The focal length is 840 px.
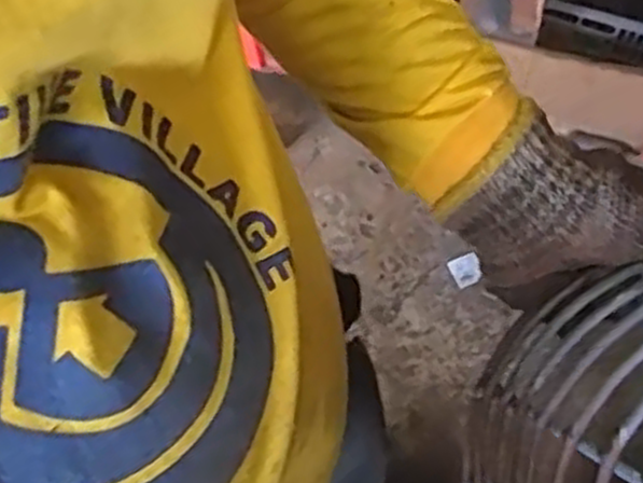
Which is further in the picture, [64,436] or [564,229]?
[564,229]

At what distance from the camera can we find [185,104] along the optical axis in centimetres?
28.4

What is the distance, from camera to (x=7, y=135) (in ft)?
0.70

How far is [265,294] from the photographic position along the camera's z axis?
0.29m

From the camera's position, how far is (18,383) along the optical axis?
24.1cm

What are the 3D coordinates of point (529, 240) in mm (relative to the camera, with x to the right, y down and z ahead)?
(101, 0, 400)

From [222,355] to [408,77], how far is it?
175mm

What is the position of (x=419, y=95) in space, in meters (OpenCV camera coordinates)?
(0.046, -0.068, 0.388)

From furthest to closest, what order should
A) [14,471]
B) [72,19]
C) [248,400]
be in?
[248,400] > [14,471] > [72,19]

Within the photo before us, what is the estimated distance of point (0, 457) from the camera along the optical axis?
240 mm

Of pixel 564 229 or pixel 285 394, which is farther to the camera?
pixel 564 229

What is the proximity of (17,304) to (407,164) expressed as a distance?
0.22 metres

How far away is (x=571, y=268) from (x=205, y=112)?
0.681 feet

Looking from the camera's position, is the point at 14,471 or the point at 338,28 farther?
the point at 338,28

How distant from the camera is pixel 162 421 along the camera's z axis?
0.26 m

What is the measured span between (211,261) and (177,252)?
1.3 centimetres

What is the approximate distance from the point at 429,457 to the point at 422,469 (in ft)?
0.07

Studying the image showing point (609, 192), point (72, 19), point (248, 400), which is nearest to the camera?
point (72, 19)

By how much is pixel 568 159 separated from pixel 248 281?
18.3 cm

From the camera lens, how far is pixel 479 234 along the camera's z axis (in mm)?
415

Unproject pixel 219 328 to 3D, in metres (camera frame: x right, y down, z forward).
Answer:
(-0.032, 0.027, 0.273)

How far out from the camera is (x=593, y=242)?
0.39m

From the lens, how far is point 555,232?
1.283ft
